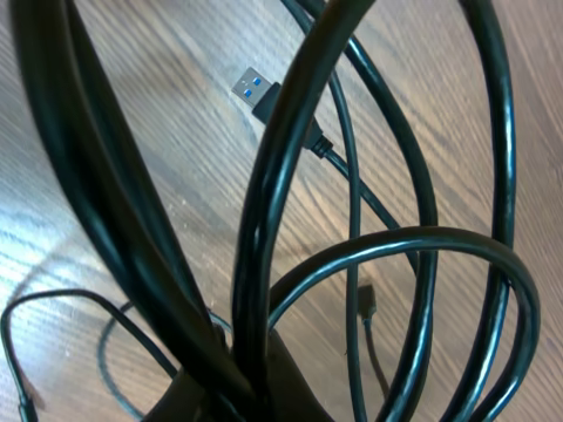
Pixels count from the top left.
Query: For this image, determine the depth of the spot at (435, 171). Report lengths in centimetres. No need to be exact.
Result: 36 centimetres
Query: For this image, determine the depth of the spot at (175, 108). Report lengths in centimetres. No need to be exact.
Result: 27 centimetres
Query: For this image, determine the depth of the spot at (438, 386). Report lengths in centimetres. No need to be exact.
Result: 48 centimetres
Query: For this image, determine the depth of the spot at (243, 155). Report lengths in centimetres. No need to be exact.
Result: 29 centimetres
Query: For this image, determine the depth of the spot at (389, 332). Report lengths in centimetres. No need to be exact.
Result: 42 centimetres
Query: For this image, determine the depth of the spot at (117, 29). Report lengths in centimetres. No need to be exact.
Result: 24 centimetres
